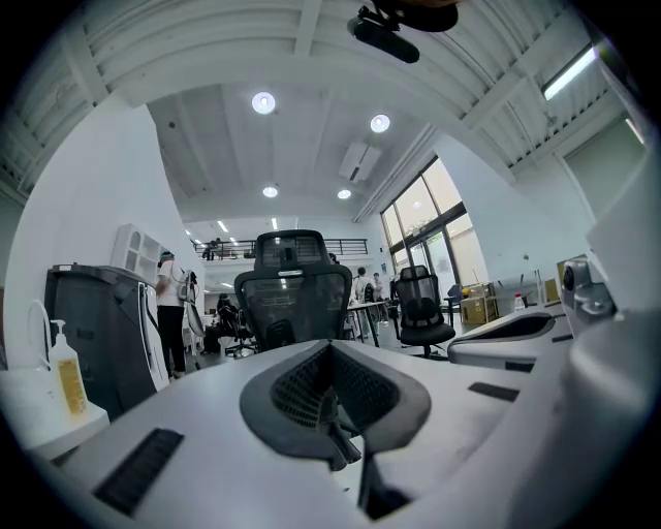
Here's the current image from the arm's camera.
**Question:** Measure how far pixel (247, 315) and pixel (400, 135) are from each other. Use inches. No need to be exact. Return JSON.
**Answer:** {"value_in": 246}

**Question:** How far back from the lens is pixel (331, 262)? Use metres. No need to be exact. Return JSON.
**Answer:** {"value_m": 0.68}

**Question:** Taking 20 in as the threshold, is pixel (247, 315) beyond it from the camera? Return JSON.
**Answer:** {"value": true}

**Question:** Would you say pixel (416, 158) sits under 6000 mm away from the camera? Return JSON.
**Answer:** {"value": true}

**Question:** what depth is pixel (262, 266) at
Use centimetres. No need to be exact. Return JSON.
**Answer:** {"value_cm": 65}

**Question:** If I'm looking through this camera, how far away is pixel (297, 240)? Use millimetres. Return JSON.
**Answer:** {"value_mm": 620}

